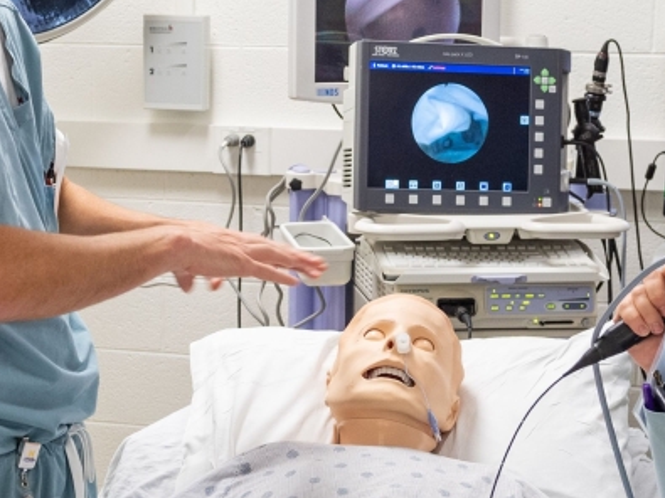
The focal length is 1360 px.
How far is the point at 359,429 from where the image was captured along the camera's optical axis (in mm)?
2320

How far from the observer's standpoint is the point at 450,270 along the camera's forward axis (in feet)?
8.66

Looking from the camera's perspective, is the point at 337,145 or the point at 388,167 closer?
the point at 388,167

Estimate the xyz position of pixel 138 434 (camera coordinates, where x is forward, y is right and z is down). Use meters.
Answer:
(2.55, -0.36, 0.35)

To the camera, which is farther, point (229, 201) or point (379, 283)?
point (229, 201)

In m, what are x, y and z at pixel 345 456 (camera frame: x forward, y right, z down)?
(2.05, 0.02, 0.31)

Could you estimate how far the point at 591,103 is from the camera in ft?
9.21

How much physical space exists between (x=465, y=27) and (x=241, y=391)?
1058 mm

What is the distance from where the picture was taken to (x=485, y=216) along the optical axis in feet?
9.13

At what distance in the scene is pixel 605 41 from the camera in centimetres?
359

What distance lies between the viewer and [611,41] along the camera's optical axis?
339 cm

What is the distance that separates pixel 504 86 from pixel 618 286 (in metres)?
0.87

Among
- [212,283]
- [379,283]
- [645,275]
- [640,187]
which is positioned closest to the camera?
[645,275]

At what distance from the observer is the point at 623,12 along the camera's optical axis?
356 centimetres

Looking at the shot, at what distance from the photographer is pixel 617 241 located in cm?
346

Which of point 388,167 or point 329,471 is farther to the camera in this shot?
point 388,167

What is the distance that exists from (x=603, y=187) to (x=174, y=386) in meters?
1.47

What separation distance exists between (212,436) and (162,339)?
56.2 inches

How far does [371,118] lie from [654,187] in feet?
3.76

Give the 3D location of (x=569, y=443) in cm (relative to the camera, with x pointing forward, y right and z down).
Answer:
(248, 42, 35)

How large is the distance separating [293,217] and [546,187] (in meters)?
0.68

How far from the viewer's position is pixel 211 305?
3.84 metres

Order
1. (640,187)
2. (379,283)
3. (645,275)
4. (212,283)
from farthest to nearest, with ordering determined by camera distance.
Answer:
(640,187), (379,283), (212,283), (645,275)
